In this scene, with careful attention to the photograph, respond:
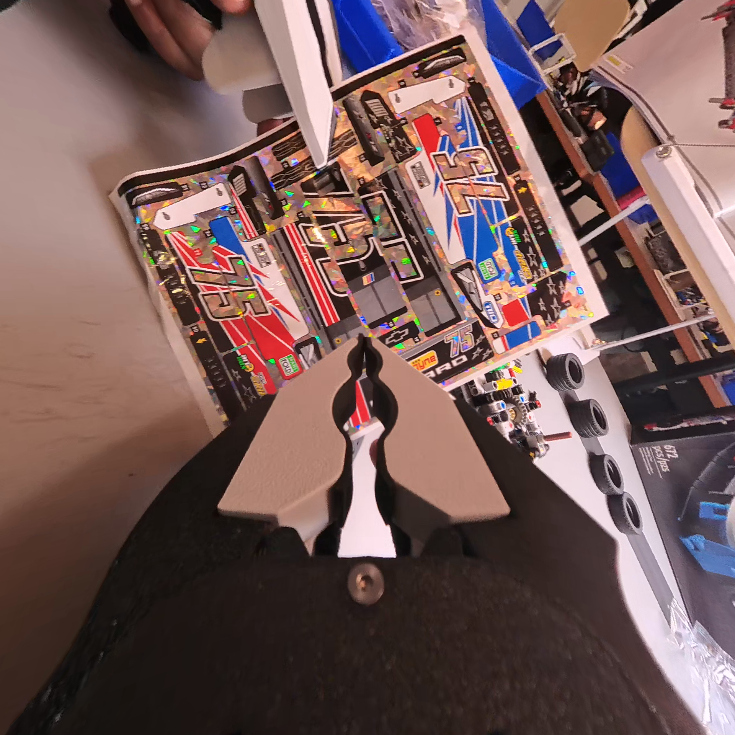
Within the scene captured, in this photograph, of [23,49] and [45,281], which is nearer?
[45,281]

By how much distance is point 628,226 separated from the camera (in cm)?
127.0

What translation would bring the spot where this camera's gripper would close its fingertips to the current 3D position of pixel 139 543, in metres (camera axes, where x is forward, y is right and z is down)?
(-0.094, -0.043, 0.048)

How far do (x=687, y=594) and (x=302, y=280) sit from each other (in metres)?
0.556

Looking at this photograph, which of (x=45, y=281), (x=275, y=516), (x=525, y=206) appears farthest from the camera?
(x=525, y=206)

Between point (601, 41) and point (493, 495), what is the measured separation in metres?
2.195

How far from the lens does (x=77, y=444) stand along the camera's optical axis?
116 millimetres

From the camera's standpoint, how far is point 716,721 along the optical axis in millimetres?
269

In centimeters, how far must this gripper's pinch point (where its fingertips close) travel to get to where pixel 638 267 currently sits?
157.4

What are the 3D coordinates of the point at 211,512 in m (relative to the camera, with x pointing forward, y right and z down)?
(0.064, -0.032, 0.030)

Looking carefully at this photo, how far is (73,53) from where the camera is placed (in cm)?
16.6

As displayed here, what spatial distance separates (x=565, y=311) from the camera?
152 mm

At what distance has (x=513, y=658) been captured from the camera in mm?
42

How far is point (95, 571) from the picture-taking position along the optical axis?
0.107 meters

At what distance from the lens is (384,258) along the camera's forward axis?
0.502ft

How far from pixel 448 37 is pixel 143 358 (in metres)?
0.214

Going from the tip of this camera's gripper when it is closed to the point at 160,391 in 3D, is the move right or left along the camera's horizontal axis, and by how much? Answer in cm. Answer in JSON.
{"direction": "left", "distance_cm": 9.2}

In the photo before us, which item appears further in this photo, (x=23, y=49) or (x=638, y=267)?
(x=638, y=267)

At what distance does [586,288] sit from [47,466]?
0.237m

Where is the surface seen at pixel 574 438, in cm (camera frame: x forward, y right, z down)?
(34.8, 23.4, 8.1)

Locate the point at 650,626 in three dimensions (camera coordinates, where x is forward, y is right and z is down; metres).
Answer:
(0.303, 0.278, 0.255)

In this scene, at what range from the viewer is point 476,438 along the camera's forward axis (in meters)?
0.081

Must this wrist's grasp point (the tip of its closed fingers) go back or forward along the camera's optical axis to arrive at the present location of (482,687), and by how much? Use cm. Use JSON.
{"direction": "back", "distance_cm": 11.3}

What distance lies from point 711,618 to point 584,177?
5.212 ft

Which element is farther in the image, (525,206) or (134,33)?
(134,33)

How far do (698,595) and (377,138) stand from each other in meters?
0.570

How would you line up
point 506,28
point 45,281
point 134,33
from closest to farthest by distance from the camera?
point 45,281, point 134,33, point 506,28
